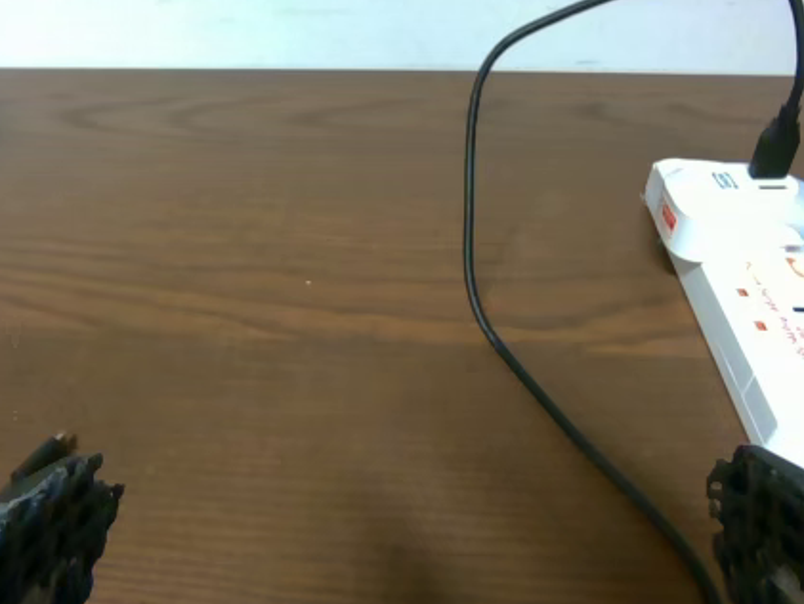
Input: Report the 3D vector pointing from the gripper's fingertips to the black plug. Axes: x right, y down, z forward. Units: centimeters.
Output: (17.9, -10.1, 19.4)
